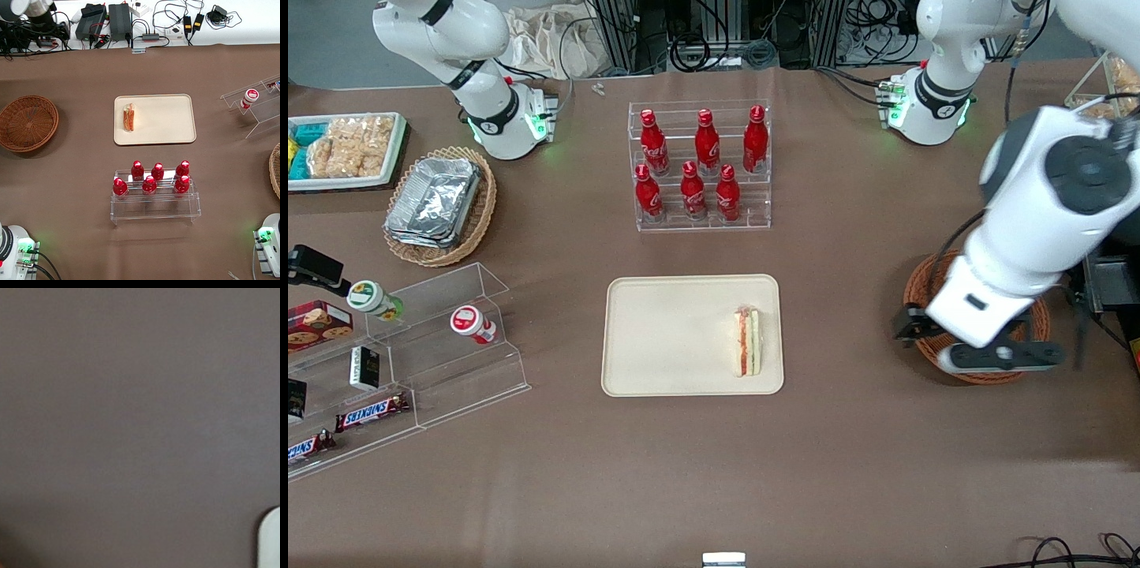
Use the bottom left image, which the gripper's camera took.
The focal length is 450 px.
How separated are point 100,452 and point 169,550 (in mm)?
138

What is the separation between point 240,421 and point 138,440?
0.12 meters

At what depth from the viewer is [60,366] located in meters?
0.51

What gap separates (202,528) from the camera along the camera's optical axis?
0.51 m

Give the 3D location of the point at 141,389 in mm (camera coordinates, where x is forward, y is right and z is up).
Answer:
(516, 1, 43)

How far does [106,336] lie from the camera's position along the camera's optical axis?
0.52 meters

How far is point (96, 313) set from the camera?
51.8cm

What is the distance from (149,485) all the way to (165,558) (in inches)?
3.38

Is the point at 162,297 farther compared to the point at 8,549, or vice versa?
the point at 162,297

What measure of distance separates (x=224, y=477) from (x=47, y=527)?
211mm

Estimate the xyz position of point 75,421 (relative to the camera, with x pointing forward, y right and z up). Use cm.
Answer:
(50.8, -7.4, 0.6)

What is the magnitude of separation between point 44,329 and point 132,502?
8.67 inches

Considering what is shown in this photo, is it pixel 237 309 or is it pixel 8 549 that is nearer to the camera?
pixel 8 549

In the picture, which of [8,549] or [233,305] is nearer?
[8,549]

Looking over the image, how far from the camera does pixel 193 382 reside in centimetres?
52.1

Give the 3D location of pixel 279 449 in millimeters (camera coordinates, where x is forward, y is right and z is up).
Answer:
(522, 160, -26)

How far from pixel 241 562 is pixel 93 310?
33.6cm

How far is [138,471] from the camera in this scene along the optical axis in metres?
0.51

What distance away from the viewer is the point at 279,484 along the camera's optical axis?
519 mm

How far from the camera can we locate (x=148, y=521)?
50.6cm

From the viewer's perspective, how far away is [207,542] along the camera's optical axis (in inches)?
20.04
